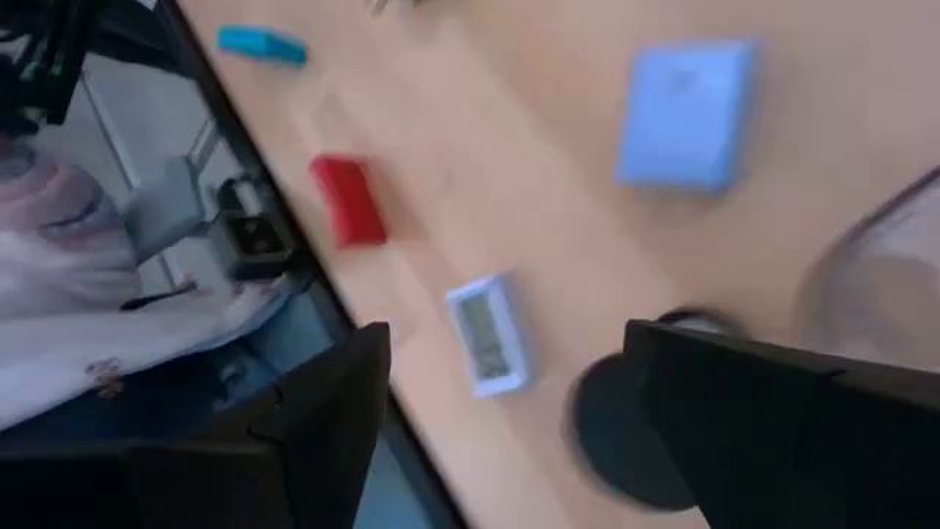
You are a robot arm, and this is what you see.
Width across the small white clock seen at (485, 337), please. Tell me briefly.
Something like 3.6 centimetres.
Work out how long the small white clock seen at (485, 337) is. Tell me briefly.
close to 6.4 centimetres
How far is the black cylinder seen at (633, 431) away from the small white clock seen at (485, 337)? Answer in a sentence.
I'd say 13.5 centimetres.
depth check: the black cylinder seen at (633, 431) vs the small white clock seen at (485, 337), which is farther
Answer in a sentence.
I think the small white clock.
